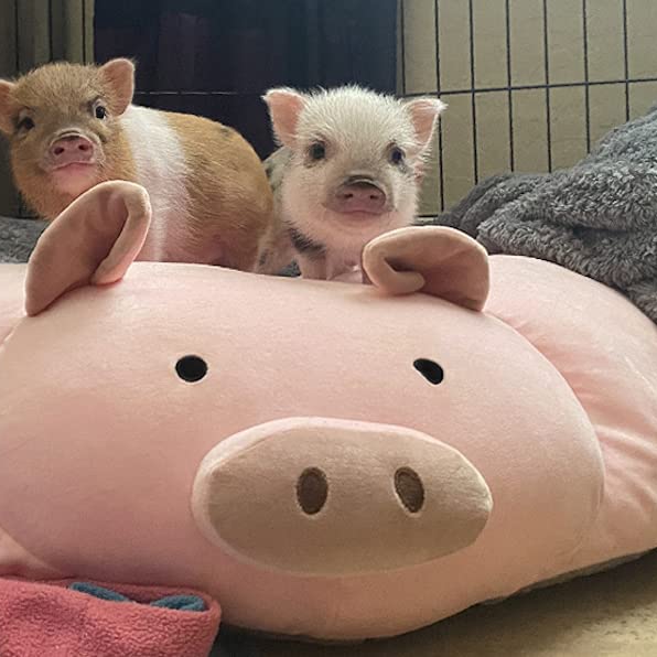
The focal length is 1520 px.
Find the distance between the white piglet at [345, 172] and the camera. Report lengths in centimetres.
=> 107.0
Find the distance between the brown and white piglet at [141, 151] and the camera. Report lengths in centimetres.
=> 121.4
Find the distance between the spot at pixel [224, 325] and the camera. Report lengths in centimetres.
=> 85.4
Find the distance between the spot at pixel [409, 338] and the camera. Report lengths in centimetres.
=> 86.2
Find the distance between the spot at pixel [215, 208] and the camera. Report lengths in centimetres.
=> 126.0
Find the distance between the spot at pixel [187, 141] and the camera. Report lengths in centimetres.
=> 127.3
